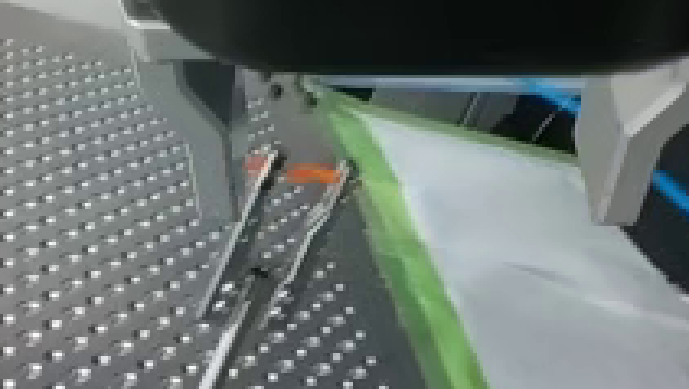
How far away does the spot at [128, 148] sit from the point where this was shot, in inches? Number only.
23.7

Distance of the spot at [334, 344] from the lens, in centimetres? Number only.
51.2

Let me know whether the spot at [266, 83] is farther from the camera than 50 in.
No

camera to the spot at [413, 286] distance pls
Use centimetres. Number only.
59.5

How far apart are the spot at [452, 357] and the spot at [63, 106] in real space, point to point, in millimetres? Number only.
283

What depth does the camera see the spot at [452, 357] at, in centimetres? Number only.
54.6

